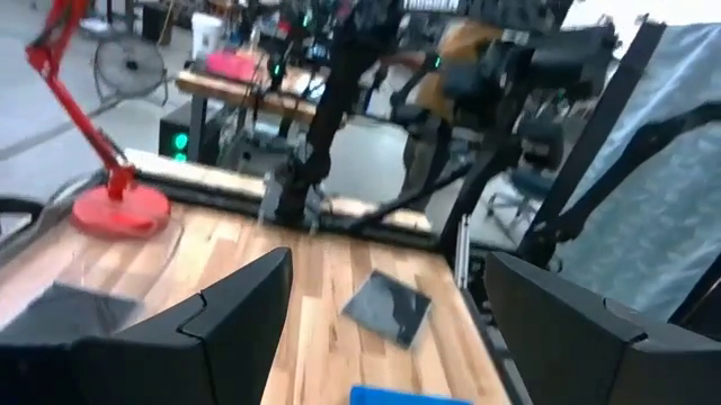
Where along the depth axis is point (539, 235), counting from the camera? Depth: 34.5 inches.
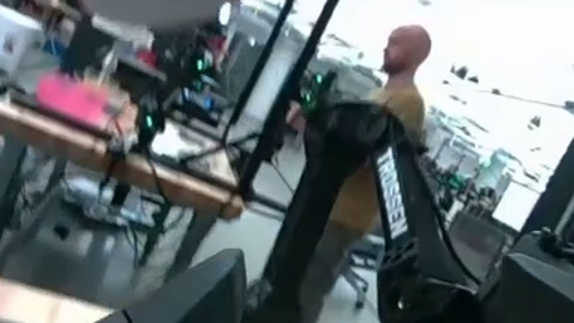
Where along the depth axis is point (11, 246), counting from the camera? Depth: 84.8 inches.
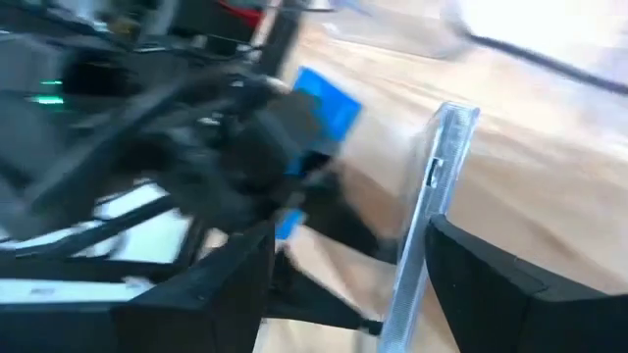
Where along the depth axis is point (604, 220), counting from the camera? Depth: 5.4 inches.
